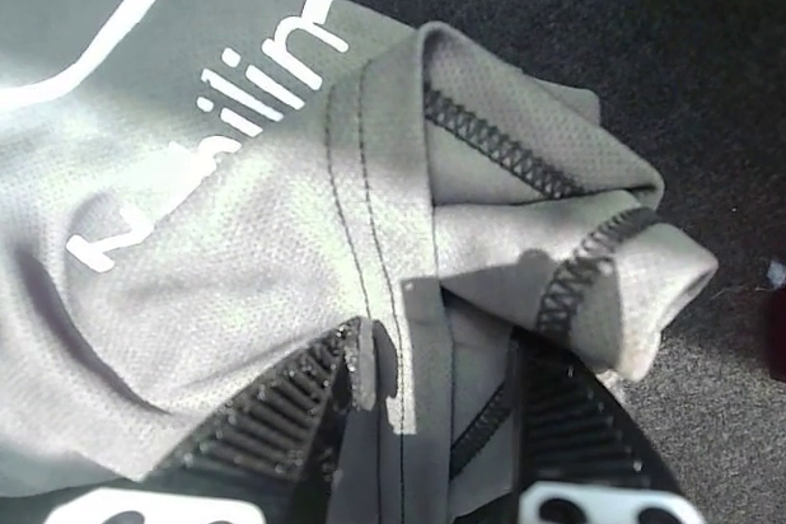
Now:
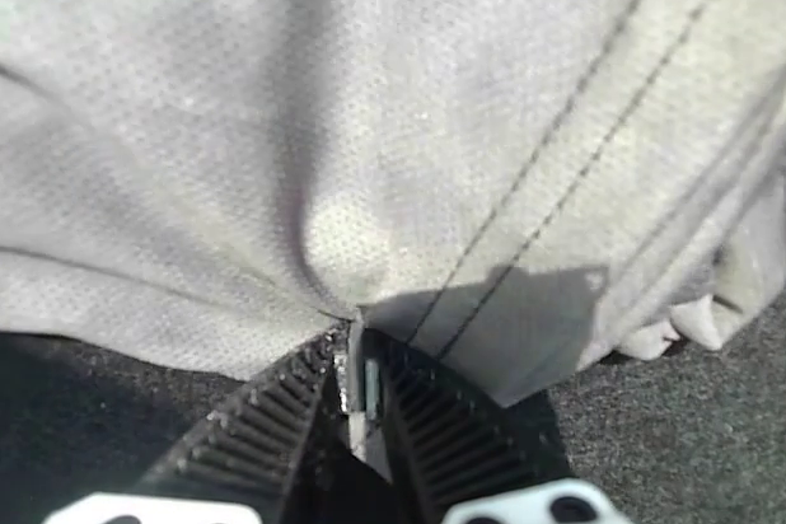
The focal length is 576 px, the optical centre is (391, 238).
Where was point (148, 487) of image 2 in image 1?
on the gripper
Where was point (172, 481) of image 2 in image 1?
on the gripper
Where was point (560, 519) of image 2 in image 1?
on the gripper
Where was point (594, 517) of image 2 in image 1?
on the gripper
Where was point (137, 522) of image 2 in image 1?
on the gripper
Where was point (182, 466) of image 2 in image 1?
on the gripper
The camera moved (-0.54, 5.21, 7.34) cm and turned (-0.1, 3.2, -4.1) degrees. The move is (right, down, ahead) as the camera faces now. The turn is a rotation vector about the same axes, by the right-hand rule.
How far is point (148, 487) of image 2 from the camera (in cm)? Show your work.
Match in image 1: it moves with the camera, so can't triangulate
Depth by eye ≈ 8.2 cm
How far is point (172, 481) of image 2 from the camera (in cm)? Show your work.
Match in image 1: it moves with the camera, so can't triangulate
Depth by eye ≈ 8.3 cm
